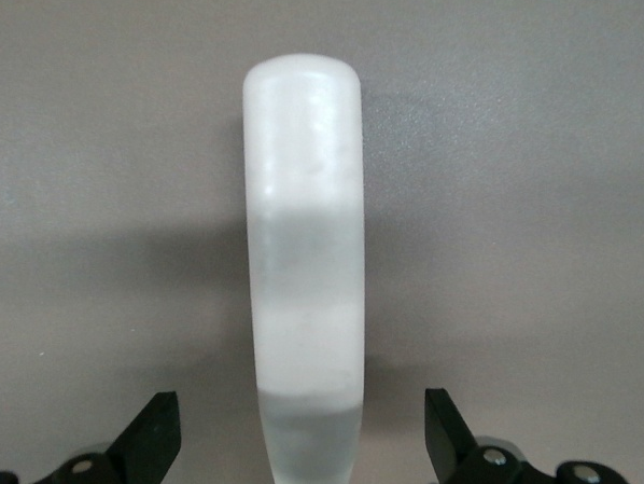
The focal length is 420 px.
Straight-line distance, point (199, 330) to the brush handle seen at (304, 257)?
9 cm

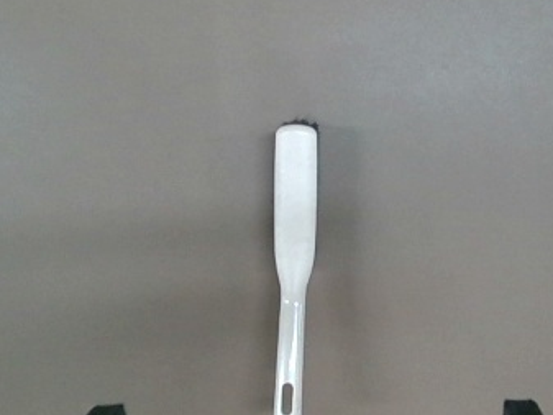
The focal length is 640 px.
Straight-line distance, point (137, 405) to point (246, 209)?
24 cm

